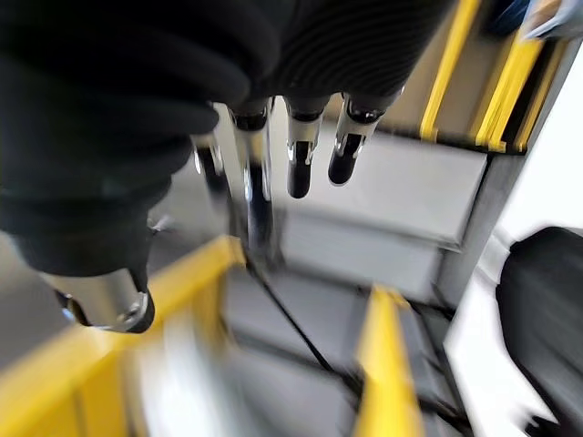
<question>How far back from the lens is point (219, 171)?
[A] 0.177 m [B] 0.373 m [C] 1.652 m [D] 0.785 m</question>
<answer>A</answer>
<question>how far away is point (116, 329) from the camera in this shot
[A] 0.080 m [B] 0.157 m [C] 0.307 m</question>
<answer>A</answer>
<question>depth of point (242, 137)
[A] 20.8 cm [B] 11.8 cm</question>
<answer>B</answer>
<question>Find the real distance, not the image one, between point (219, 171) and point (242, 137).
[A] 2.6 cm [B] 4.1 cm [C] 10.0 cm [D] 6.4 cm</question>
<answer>D</answer>
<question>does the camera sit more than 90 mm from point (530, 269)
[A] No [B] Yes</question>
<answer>B</answer>
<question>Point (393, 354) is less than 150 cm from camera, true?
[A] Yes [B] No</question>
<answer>A</answer>
